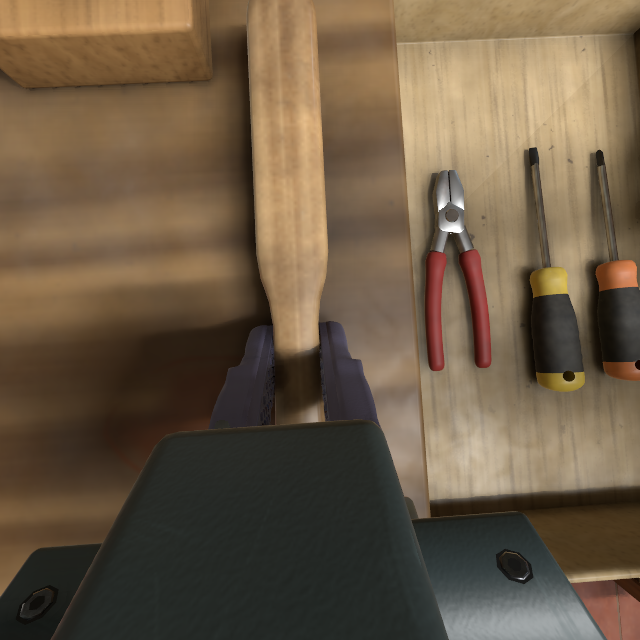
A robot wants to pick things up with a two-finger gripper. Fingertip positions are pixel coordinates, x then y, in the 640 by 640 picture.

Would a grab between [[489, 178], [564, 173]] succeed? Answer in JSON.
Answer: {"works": false, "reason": "off_balance"}

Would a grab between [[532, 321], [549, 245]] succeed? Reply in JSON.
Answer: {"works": false, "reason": "too_narrow"}

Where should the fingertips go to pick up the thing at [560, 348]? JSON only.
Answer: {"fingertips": [[503, 277], [582, 301]]}

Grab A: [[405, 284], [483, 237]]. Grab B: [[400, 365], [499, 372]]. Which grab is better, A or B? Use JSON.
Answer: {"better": "A", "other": "off_balance"}

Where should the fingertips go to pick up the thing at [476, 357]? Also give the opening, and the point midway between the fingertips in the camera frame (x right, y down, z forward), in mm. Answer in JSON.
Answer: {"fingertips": [[411, 272], [489, 269]], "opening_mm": 69, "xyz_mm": [115, -43, 315]}

